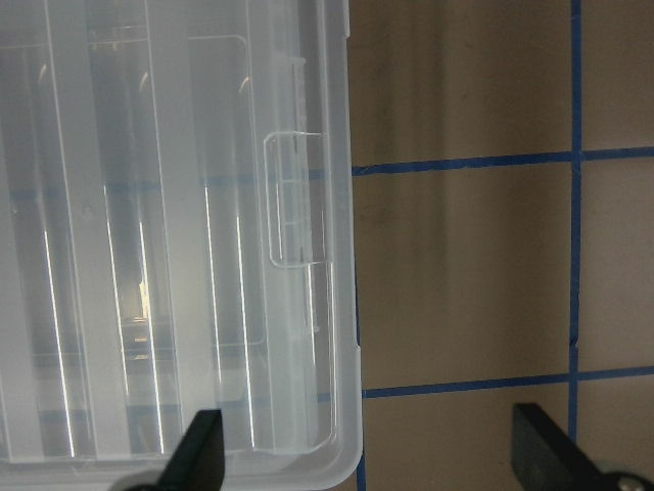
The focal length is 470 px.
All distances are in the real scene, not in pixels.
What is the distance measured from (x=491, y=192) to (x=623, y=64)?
183 mm

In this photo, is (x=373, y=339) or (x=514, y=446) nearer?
(x=514, y=446)

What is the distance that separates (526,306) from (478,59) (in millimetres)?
260

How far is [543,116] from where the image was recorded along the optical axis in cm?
47.8

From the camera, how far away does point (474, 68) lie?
1.538 feet

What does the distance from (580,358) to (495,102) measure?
11.47 inches

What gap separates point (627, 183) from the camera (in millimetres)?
490

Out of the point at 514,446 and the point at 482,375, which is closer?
the point at 514,446

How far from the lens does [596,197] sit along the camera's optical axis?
1.612 feet

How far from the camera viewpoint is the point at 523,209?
491 millimetres

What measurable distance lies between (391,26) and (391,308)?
283mm

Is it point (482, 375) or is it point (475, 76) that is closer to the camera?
point (475, 76)

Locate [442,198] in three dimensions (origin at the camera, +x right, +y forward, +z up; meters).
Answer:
(0.113, 0.486, 0.045)

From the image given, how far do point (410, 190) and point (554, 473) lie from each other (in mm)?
382

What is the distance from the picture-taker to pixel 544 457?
12.3cm

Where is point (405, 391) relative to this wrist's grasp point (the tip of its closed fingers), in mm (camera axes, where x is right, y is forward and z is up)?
(67, 353, -102)

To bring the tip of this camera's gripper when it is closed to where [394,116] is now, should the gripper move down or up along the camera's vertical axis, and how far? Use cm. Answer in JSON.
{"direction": "up", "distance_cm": 18.6}

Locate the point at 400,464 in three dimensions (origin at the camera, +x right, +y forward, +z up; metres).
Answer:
(0.074, 0.525, -0.248)

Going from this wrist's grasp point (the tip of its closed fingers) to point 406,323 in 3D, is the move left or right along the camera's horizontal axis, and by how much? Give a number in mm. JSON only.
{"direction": "right", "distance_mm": 67}

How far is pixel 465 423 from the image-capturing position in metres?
0.521

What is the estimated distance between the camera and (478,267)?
0.497 meters

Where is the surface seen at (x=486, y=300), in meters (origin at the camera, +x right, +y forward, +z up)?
(0.164, 0.503, -0.062)

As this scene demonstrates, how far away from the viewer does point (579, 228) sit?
49.5 cm

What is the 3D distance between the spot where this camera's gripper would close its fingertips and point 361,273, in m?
0.335

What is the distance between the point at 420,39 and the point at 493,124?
4.37 inches
